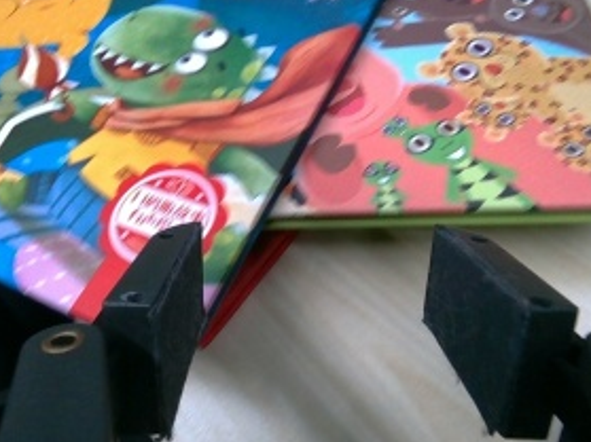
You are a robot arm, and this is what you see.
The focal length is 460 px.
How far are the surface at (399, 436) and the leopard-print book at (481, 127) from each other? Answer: Approximately 9.3 centimetres.
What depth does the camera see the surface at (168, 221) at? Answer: Approximately 11.0 centimetres.
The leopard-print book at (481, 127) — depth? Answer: Approximately 14.3 centimetres.
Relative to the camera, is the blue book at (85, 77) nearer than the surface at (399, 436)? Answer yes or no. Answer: No.
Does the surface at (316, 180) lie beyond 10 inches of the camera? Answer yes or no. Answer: No.
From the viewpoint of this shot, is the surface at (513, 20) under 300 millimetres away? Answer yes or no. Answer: Yes.
